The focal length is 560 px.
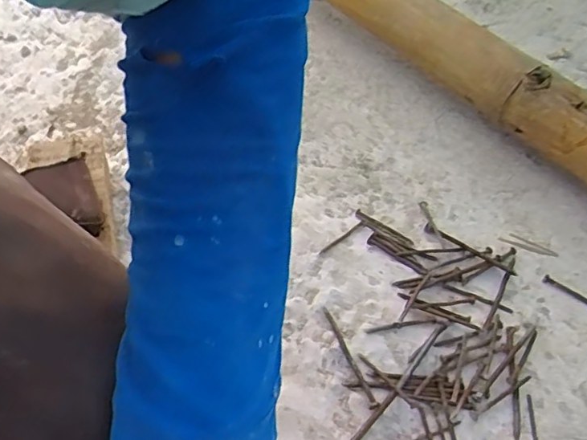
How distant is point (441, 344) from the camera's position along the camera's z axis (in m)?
0.374

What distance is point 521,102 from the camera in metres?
0.448

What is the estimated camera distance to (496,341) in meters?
0.378

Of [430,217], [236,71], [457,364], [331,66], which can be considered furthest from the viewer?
[331,66]

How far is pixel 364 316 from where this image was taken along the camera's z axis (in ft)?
1.269

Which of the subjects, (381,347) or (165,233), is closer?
(165,233)

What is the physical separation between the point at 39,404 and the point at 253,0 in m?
0.155

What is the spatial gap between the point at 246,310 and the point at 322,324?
0.686 feet

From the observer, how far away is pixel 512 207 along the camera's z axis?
45.2 cm

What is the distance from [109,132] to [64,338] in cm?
31.2

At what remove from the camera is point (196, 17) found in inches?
6.77

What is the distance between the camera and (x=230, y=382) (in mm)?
177

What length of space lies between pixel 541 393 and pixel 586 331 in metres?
0.064

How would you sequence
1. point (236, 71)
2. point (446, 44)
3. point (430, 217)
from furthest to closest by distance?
point (446, 44)
point (430, 217)
point (236, 71)

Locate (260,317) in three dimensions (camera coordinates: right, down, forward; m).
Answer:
(-0.011, 0.033, 0.188)

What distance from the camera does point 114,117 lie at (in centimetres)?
49.6

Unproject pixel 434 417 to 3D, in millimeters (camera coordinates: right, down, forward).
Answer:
(87, 122, 348)

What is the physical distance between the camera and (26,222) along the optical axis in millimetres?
231

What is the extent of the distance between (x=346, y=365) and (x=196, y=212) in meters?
0.221

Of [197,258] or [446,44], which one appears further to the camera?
[446,44]

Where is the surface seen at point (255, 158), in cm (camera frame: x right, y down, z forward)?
(-1.2, -2.0, 18.1)

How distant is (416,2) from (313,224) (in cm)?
23.9

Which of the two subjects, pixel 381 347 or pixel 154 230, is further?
pixel 381 347
